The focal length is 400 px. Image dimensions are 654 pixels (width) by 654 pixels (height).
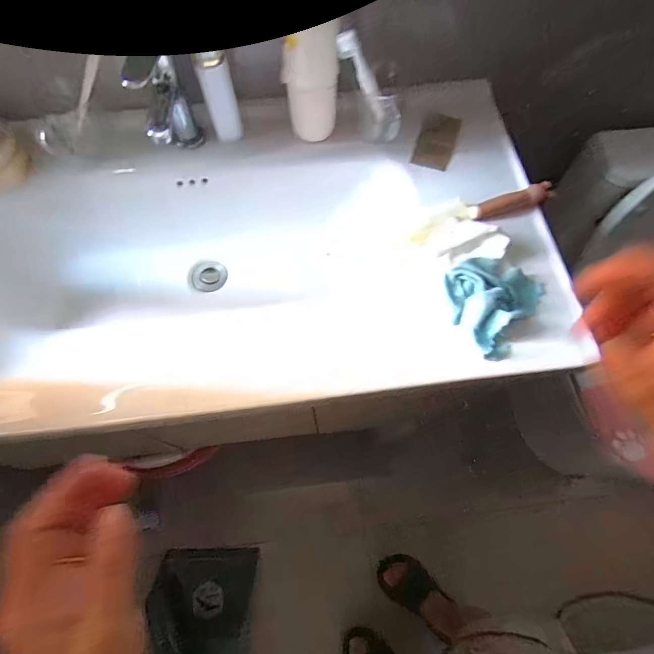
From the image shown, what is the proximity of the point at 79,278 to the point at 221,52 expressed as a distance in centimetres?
38.9

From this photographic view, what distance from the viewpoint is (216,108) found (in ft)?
1.932

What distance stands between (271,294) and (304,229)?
12.5 cm

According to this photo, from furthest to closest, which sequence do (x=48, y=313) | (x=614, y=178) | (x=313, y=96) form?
(x=614, y=178) → (x=48, y=313) → (x=313, y=96)

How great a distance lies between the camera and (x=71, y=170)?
0.599 meters

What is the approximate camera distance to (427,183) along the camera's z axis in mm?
596

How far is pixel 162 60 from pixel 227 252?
0.273m

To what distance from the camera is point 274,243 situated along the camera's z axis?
2.221 feet

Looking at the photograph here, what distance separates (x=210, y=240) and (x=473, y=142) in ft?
1.464

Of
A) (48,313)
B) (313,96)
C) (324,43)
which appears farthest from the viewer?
(48,313)

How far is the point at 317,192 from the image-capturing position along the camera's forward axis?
0.646 meters

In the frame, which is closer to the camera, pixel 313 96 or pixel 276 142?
pixel 313 96

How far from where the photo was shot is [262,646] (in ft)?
2.235

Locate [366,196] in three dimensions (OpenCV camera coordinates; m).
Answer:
(0.061, -0.205, 0.628)

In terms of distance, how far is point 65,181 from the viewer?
598mm

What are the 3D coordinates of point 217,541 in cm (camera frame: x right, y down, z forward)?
(-20.0, 39.2, 73.1)

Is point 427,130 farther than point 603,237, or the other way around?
point 603,237

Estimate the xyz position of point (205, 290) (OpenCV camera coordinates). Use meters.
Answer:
(-0.208, -0.062, 0.681)

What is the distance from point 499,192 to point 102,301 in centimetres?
63.2

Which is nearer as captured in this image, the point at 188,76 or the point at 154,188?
the point at 188,76

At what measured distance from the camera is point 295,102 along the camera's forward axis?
1.877 ft

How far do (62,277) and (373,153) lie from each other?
51.1 centimetres

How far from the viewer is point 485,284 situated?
0.473 meters
